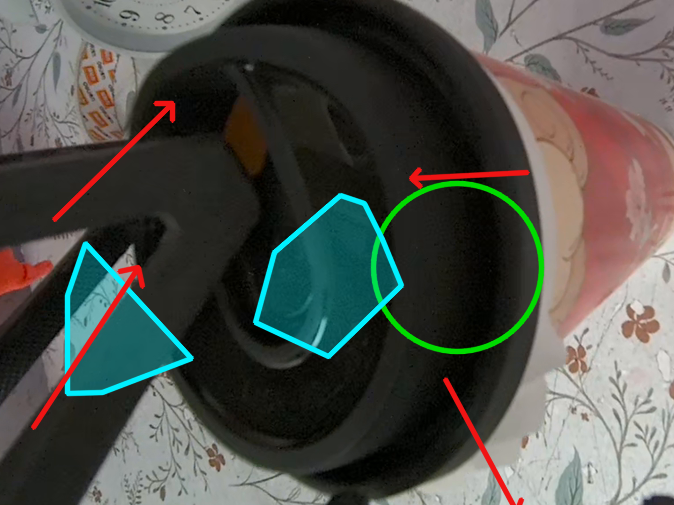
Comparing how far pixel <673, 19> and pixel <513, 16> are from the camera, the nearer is pixel <673, 19>.
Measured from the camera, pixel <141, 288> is 10.6 centimeters away.
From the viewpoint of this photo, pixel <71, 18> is 34.6 centimeters away.
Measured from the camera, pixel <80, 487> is 9.9 centimeters away.
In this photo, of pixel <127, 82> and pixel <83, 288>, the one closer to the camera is pixel <83, 288>.
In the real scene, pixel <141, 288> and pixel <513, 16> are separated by 22.3 centimeters, point to point.
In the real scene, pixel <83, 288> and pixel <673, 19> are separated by 22.5 centimeters, point to point.
